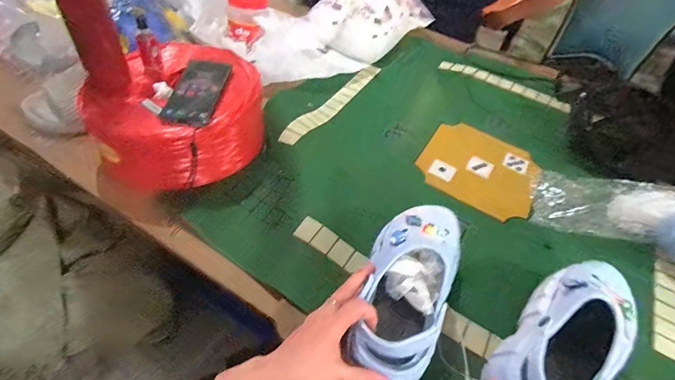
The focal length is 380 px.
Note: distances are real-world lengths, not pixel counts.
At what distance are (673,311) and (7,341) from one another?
1463 mm

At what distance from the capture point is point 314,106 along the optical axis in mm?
830

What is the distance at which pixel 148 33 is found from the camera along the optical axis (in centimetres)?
59.6

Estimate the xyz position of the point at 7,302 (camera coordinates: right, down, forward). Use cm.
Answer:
(-85.4, 29.0, 93.0)

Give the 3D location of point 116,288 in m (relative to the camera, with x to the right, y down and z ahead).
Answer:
(-0.610, 0.271, 1.006)

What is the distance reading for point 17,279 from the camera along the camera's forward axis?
0.915m

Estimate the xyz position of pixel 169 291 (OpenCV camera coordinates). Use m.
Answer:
(-0.495, 0.298, 1.084)

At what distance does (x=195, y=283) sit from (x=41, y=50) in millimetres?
716

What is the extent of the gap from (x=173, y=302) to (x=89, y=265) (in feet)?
0.837

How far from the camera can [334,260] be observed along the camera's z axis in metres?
0.563

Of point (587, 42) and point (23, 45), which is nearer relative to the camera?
point (23, 45)

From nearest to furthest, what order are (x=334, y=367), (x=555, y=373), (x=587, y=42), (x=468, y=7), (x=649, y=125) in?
1. (x=334, y=367)
2. (x=555, y=373)
3. (x=649, y=125)
4. (x=468, y=7)
5. (x=587, y=42)

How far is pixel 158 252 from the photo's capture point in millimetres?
1027

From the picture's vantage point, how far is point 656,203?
0.705 meters

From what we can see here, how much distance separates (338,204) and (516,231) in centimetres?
30.8

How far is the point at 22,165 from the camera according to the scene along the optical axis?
95.6 centimetres

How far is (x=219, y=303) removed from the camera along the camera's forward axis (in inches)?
44.69

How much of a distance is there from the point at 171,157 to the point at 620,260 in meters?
0.746

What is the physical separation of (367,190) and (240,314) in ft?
2.290

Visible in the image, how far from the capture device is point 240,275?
0.574m

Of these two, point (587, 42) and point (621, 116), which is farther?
point (587, 42)

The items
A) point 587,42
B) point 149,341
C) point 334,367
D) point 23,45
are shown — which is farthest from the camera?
point 587,42

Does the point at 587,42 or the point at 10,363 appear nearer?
the point at 10,363
